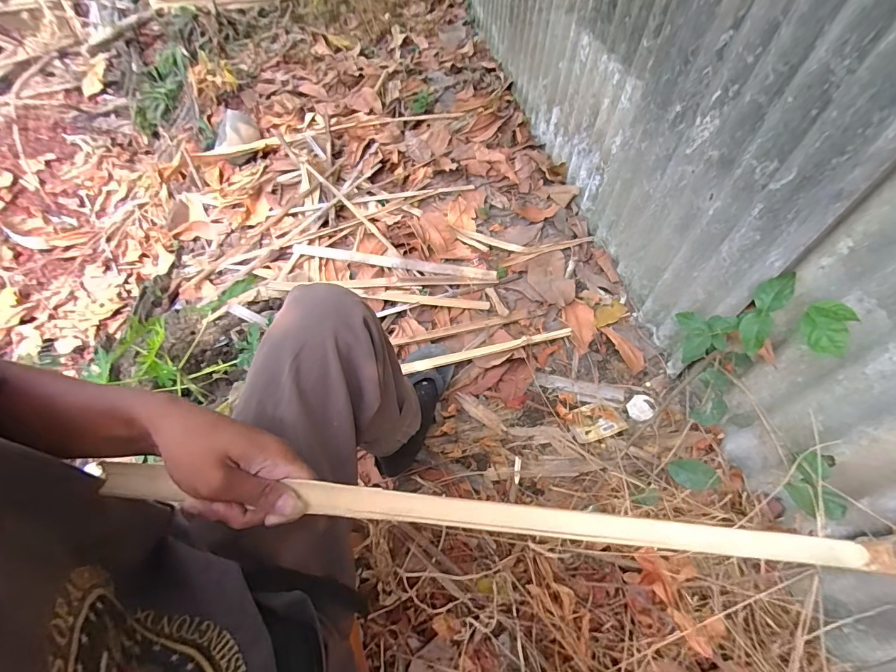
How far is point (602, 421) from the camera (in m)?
0.804
